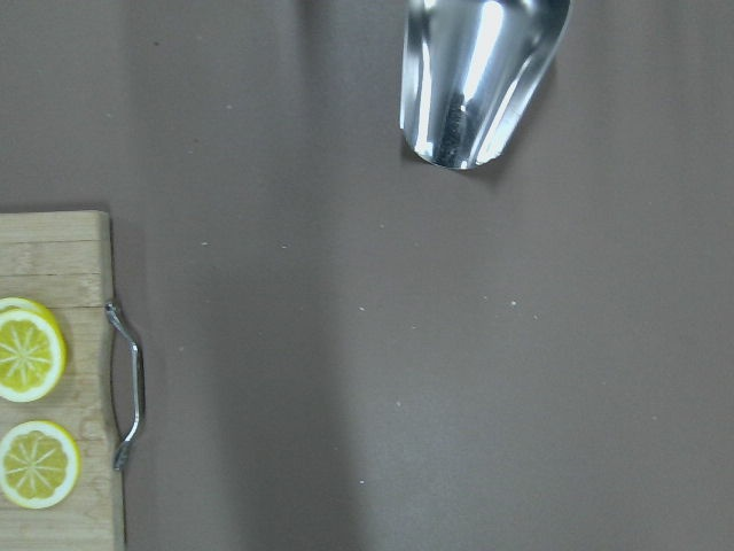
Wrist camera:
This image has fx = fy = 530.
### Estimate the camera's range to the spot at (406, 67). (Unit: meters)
0.338 m

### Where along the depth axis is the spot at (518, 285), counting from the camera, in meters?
0.360 m

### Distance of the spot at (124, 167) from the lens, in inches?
14.6 in

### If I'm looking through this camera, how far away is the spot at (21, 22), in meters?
0.374 m

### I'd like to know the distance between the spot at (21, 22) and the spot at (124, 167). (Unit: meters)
0.128 m

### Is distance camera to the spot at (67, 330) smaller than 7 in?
no

